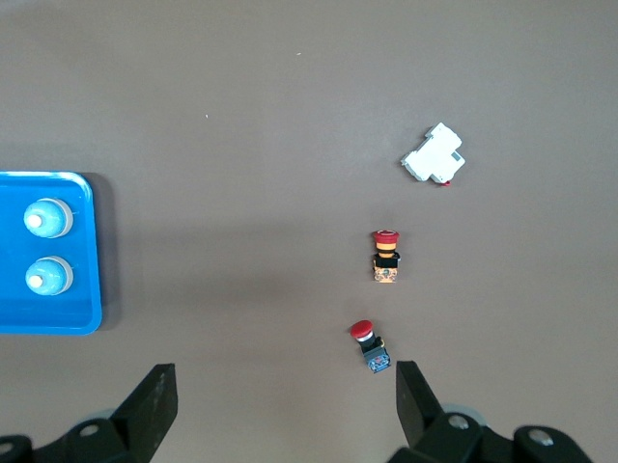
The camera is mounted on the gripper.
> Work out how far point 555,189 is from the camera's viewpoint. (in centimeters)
56.8 centimeters.
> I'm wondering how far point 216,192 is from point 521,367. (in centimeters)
57.6 centimeters.
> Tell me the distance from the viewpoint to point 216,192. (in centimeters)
58.9 centimeters.
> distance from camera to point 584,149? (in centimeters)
55.7 centimeters.
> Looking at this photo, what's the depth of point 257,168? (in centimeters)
58.0 centimeters.
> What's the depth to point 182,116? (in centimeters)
57.3 centimeters.
